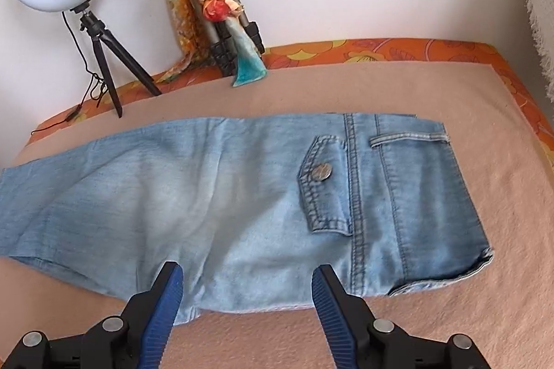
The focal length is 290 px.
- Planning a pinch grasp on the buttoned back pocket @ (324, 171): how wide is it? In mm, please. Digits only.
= 45
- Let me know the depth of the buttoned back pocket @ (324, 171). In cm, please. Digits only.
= 25.7
